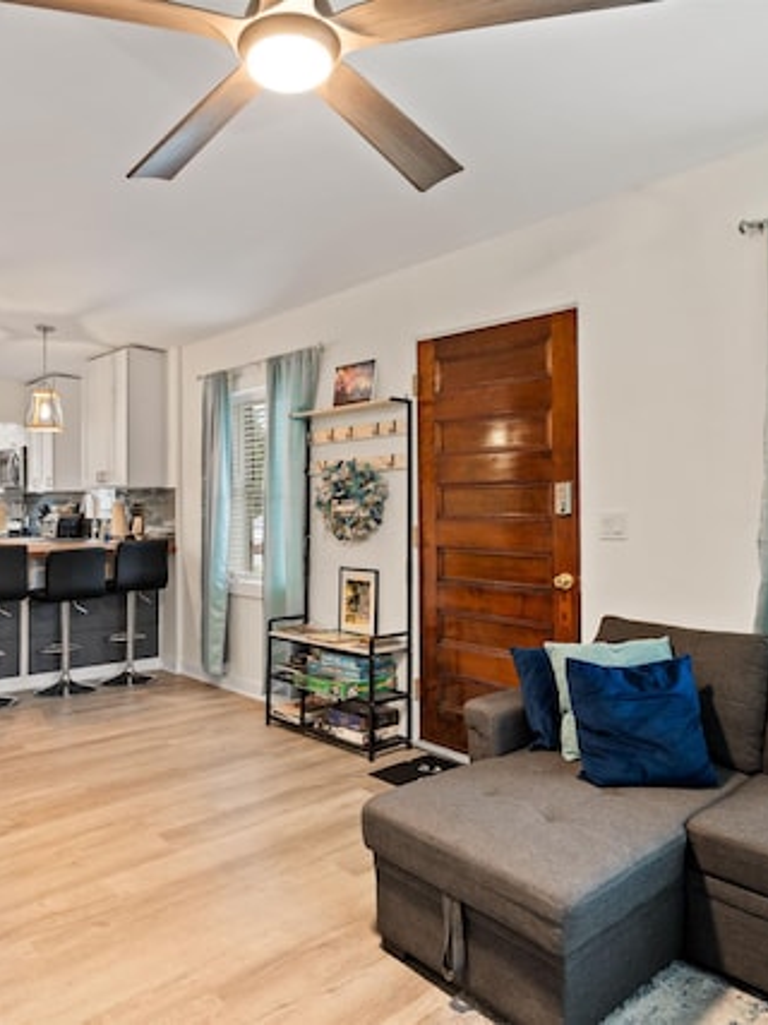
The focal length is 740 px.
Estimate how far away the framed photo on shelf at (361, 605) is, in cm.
421.1
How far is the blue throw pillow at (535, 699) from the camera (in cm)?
261.1
